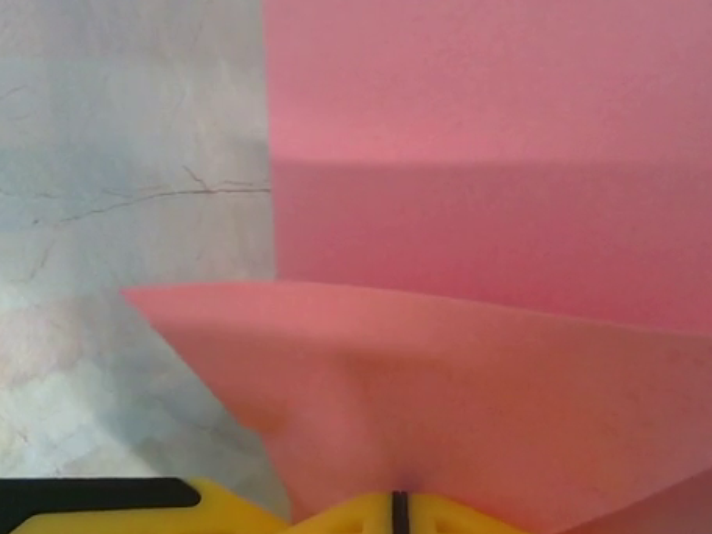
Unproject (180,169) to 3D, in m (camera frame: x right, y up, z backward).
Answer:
(-0.033, 0.018, -0.119)

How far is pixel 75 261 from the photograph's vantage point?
0.157 m

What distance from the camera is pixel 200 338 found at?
124mm

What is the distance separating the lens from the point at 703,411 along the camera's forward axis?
6.5 cm

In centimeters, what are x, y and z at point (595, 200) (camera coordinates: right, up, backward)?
(2.7, 0.8, -6.9)

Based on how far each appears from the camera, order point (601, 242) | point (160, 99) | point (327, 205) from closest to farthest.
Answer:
point (601, 242) < point (327, 205) < point (160, 99)

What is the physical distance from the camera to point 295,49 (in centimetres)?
9.4

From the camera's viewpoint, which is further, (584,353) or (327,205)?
(327,205)

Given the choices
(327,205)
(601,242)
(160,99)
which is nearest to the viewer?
(601,242)

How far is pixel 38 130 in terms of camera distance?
0.505 ft

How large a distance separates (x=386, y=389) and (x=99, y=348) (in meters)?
0.097

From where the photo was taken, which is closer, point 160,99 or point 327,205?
point 327,205

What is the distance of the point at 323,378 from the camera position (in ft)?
0.336

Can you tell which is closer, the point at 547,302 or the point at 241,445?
the point at 547,302

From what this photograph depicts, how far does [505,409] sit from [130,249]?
9.3 centimetres

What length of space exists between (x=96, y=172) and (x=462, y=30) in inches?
3.80

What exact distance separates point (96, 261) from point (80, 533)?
7.3cm

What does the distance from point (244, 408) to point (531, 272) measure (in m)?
0.068

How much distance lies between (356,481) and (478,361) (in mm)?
34

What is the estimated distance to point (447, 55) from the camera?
7.7 centimetres

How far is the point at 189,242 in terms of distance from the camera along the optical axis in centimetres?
12.3

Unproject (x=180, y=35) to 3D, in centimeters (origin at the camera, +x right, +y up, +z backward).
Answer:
(-3.0, 4.0, -11.1)

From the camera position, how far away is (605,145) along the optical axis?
0.219ft
